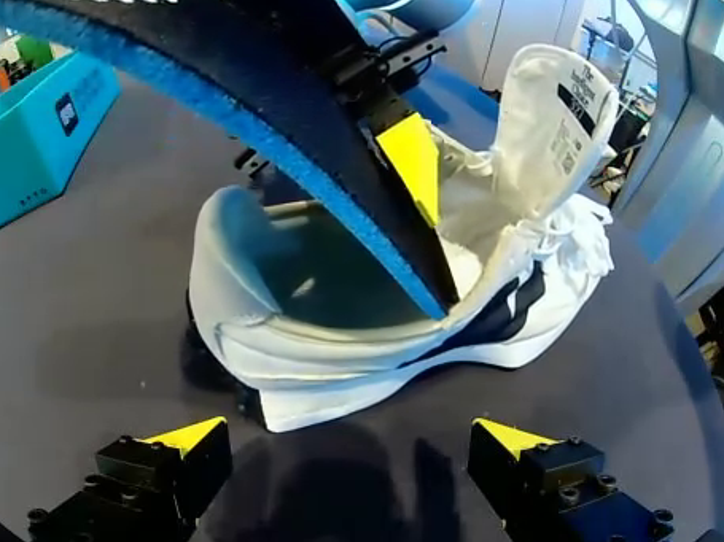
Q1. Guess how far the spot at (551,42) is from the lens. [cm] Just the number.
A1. 188.4

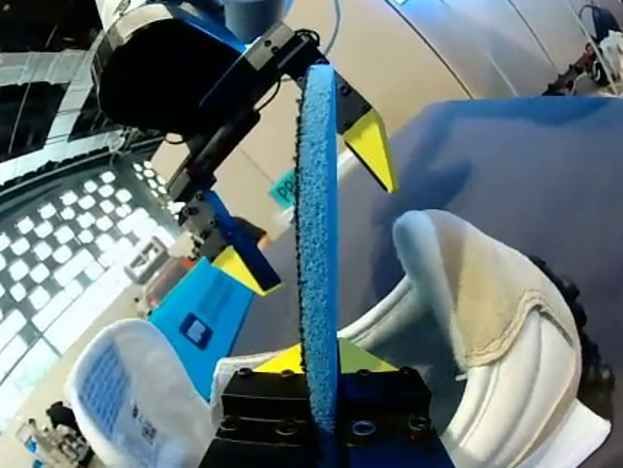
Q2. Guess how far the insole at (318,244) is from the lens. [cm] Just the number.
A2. 6.4

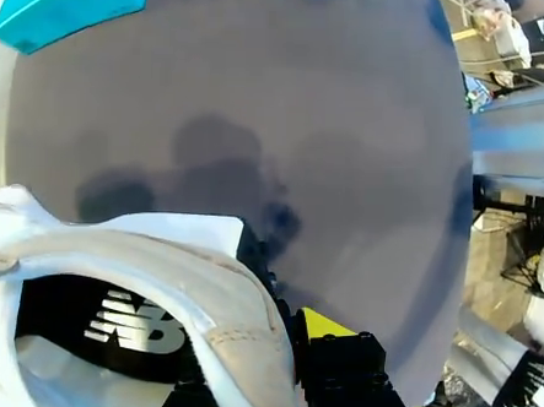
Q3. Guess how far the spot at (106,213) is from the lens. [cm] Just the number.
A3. 35.3

